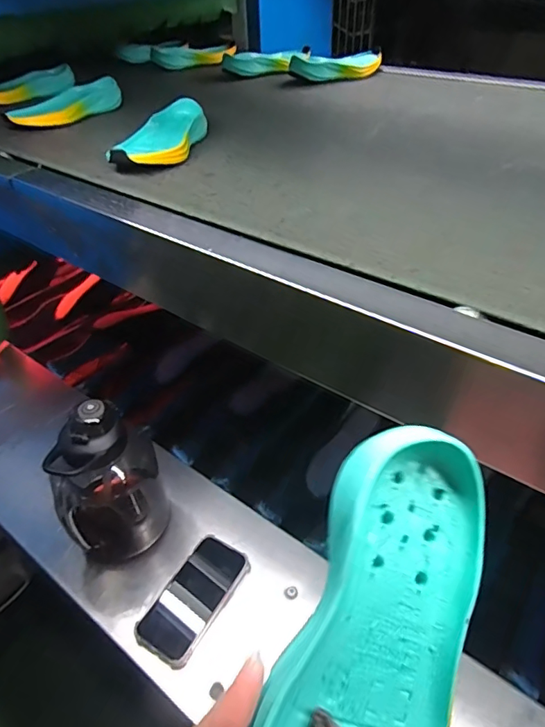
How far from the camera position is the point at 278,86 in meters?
0.950

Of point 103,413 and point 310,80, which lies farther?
point 310,80

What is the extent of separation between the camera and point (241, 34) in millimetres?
1246

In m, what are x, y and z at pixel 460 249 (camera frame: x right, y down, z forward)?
(0.169, -0.103, 0.447)

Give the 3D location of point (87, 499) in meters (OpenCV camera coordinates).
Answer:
(-0.261, 0.192, 0.700)

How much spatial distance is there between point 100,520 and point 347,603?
51.3 cm

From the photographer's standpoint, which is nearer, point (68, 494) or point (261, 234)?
point (261, 234)

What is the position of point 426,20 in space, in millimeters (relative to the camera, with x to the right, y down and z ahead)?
(508, -1129, 1633)

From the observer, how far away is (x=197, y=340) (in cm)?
103.9

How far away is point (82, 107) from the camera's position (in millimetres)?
828

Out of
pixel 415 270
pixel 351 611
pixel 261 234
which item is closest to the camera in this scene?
pixel 351 611

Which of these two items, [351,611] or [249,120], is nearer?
[351,611]

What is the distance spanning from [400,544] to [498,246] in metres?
0.321

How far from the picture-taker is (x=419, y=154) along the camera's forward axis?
25.75 inches

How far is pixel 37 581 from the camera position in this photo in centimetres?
123.0

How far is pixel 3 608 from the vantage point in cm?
122.5

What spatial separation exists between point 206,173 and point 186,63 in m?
0.671

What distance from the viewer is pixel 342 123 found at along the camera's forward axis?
0.762m

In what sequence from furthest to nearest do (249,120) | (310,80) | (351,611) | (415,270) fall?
1. (310,80)
2. (249,120)
3. (415,270)
4. (351,611)

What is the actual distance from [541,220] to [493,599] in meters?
0.502

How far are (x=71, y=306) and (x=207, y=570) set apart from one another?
2.704 ft

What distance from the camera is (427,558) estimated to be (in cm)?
24.2

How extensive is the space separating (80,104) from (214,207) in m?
0.464
